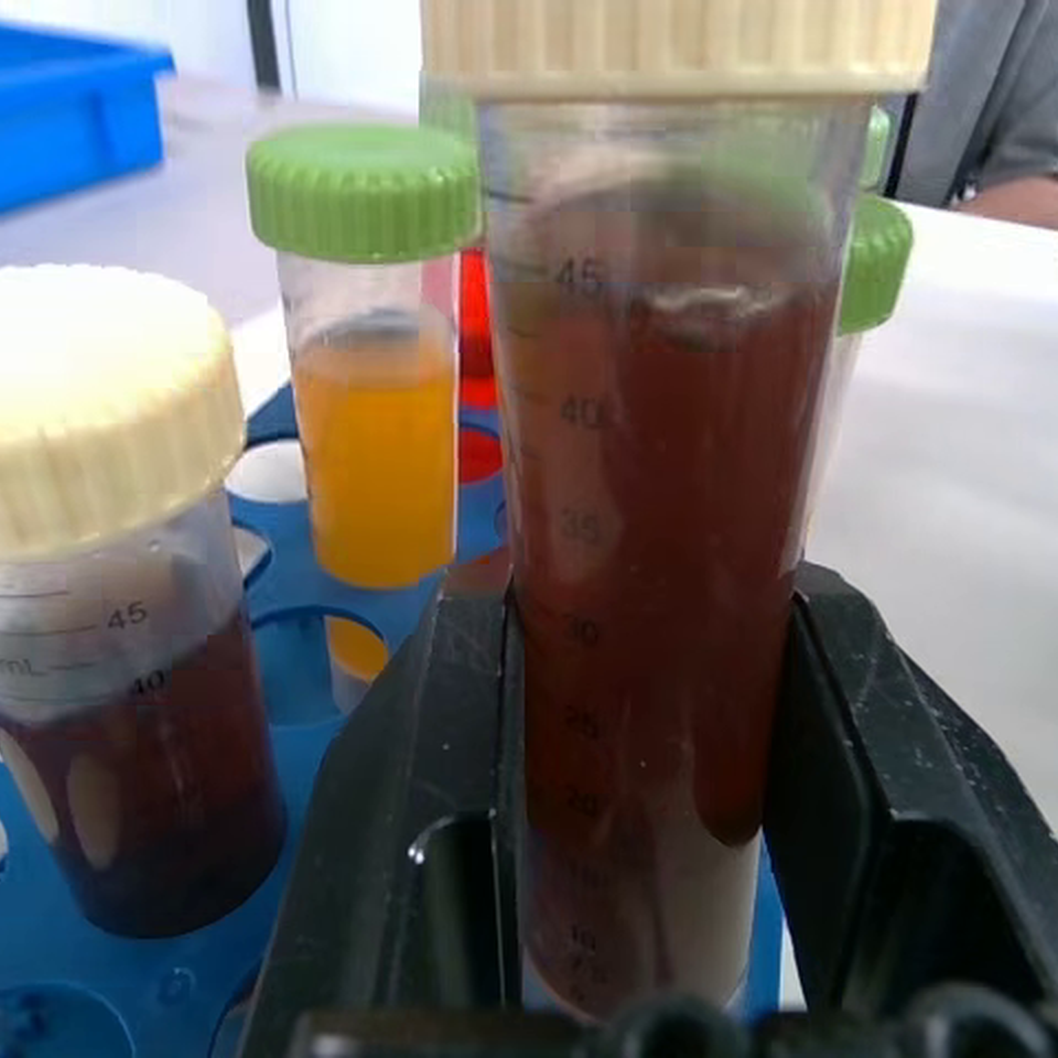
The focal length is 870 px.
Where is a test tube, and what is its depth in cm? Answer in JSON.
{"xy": [47, 413], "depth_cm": 7.6}
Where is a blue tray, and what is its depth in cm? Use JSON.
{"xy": [82, 122], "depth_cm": 45.1}
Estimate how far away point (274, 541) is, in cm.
18.2
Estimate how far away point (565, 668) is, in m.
0.07
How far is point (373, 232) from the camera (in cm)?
13.6
